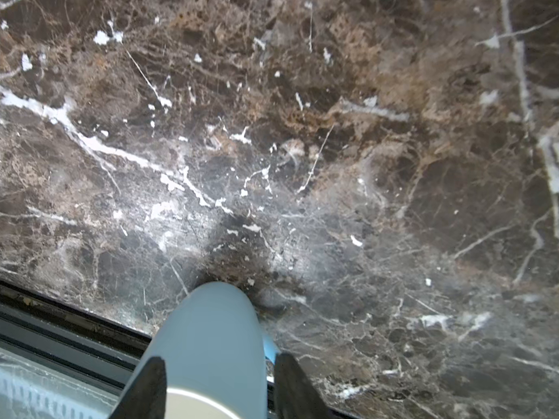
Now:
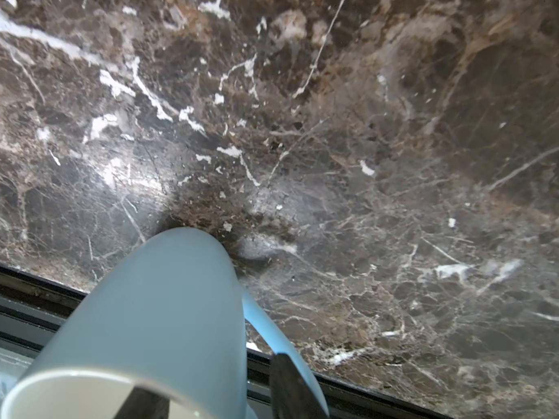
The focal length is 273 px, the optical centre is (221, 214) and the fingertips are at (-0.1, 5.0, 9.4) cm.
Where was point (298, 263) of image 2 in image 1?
[308, 311]
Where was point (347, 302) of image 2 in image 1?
[350, 344]
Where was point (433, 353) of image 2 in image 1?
[429, 390]
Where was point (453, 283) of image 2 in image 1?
[437, 330]
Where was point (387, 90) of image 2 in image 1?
[365, 188]
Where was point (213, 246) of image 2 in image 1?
[240, 297]
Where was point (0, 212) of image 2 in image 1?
[79, 268]
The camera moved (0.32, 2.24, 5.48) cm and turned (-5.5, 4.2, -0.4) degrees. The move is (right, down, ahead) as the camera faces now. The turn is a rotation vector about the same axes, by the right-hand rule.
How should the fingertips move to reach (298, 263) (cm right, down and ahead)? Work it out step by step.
Same point in image 1: (308, 311)
Lens distortion: small, but non-square pixels can throw off triangulation
Depth by eye ≈ 17.3 cm
Right of the camera ≈ 4.9 cm
Down from the camera ≈ 2.9 cm
From the fingertips = (right, down, depth) − fingertips = (4.9, 2.9, 17.3) − (-0.1, 5.0, 9.4) = (5.0, -2.1, 7.9) cm
Between the fingers? no
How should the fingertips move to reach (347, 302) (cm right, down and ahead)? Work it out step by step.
Same point in image 1: (350, 344)
Lens distortion: small
With the camera's turn undone = (350, 344) rotated by (5.5, -4.2, 0.4) degrees = (321, 311)
Parallax in x = 321 − 347 = -26 px
Pixels from centre = 321 − 221 = 100 px
Depth = (focal length × move right − pixels from centre × move ahead) ÷ parallax = (273 × 0.32 − 100 × 5.48) ÷ (-26) = (87.36 − 548) ÷ (-26) = -460.64 ÷ (-26) = 17.7 cm
Right of the camera ≈ 8.1 cm
Down from the camera ≈ 5.3 cm
From the fingertips = (right, down, depth) − fingertips = (8.1, 5.3, 17.7) − (-0.1, 5.0, 9.4) = (8.2, 0.3, 8.3) cm
Between the fingers? no
